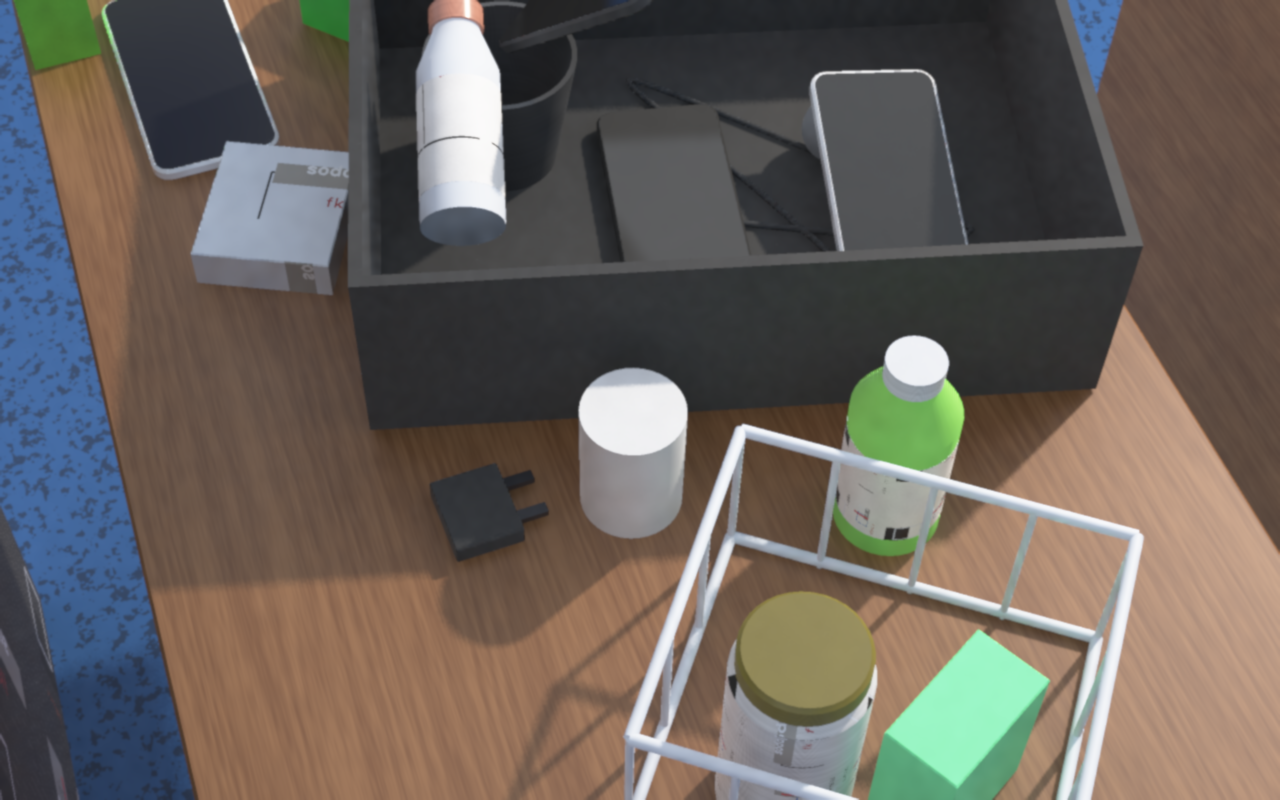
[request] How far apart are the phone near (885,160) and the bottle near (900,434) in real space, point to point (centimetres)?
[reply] 24.0 cm.
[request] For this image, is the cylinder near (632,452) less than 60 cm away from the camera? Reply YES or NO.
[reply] NO.
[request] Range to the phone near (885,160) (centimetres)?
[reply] 115.3 cm.
